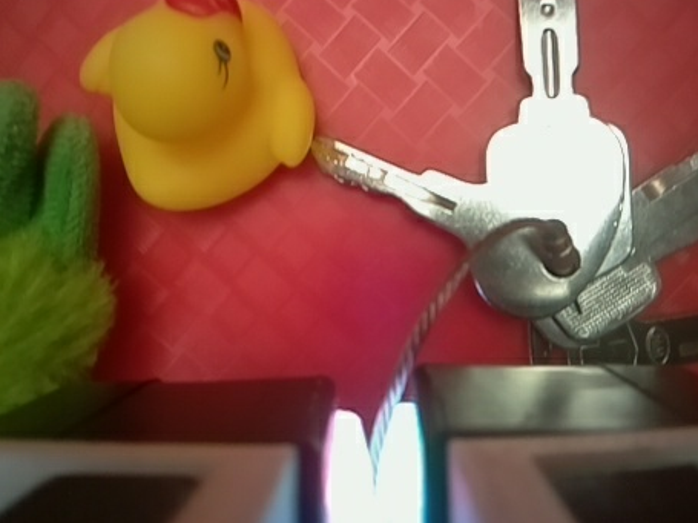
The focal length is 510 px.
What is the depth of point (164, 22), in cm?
6.1
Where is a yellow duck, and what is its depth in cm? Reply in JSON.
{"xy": [201, 77], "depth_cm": 6.3}
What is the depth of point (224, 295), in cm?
9.1
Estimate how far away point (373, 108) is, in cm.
8.7
